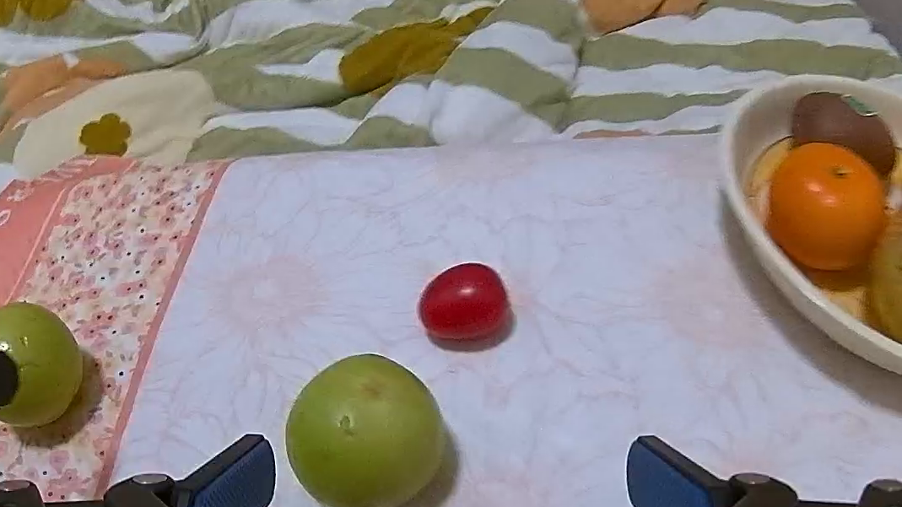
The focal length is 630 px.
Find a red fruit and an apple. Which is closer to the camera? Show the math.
Red fruit: pixel (463, 303), depth ≈ 23.9 cm
Apple: pixel (364, 432), depth ≈ 18.5 cm
Depths: 18.5 < 23.9
Closer to the camera: apple
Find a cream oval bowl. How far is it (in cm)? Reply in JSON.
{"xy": [764, 115], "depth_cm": 28.8}
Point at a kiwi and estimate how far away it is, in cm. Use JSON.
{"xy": [824, 115], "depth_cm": 26.3}
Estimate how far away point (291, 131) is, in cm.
66.2
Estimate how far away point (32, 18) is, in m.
0.813
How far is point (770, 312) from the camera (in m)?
0.245
